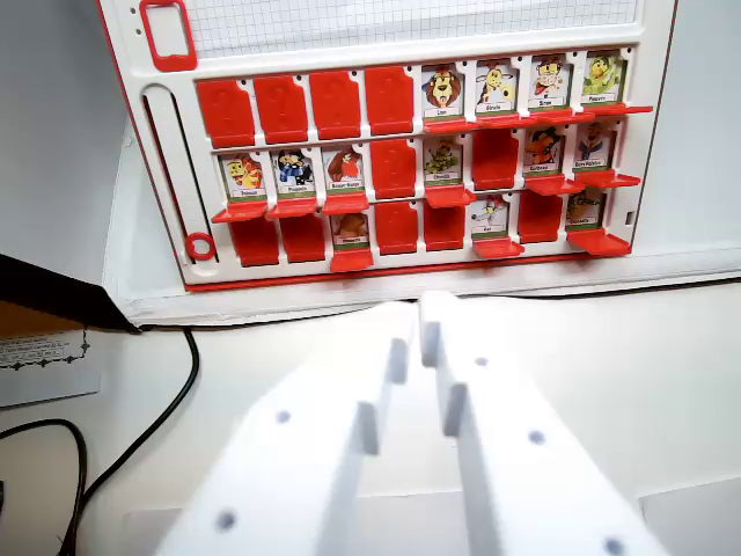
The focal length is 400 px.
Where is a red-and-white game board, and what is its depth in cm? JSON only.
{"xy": [394, 140], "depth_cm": 24.6}
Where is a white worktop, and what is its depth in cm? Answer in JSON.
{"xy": [650, 348], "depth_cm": 27.7}
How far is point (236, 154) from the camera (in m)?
0.249
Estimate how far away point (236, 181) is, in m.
0.257
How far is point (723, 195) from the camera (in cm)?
28.0
